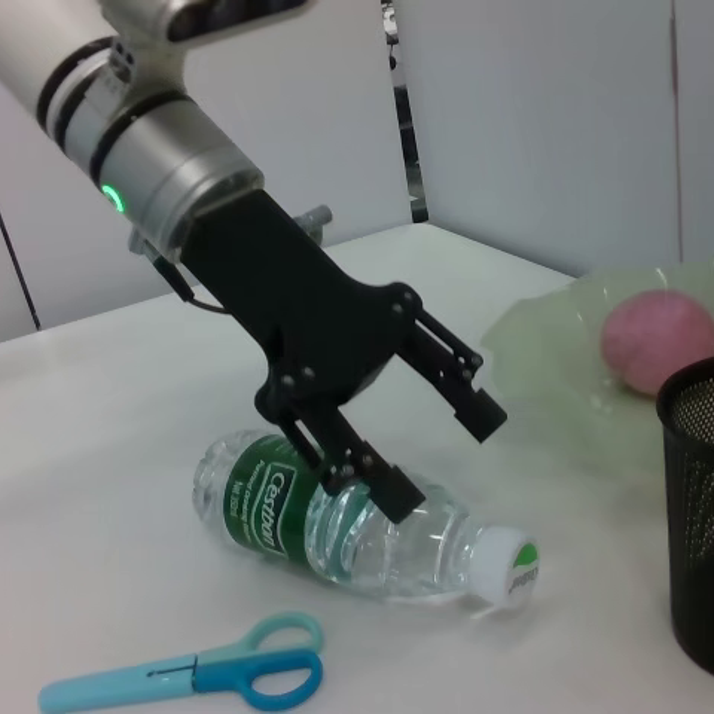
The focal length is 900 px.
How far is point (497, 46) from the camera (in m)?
0.77
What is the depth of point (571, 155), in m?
0.72
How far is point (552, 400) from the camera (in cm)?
48.7
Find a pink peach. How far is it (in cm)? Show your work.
Position in the image: (659, 341)
Endpoints: (610, 368), (702, 305)
Apparent size = √((702 - 610)² + (368 - 305)²) = 112 px
Physical size ≈ 6.3 cm
Depth = focal length · physical size / apparent size = 900 · 6.3 / 112 = 50.6 cm
